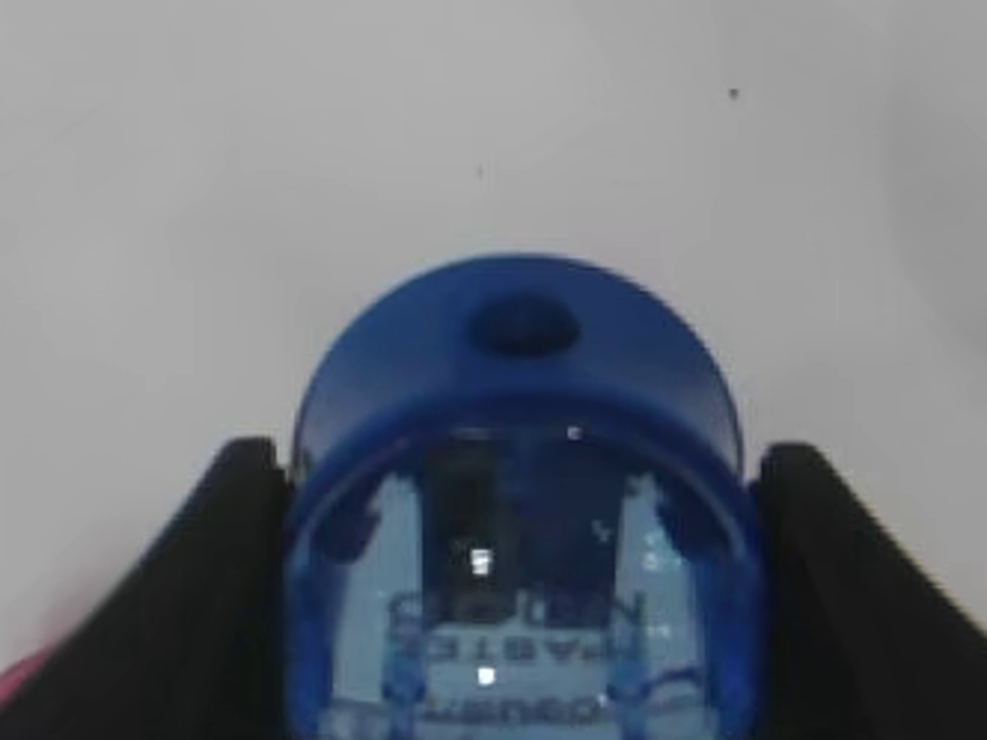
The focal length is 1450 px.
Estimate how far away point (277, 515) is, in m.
0.103
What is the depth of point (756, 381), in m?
0.250
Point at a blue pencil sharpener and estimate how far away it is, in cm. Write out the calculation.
Position in the image: (530, 566)
Edge pixels: (292, 515), (753, 515)
Apparent size = 753 − 292 = 461 px
Actual size ≈ 3.2 cm
Depth = focal length × actual size ÷ apparent size = 1450 × 3.2 ÷ 461 = 10.1 cm
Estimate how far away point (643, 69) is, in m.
0.248
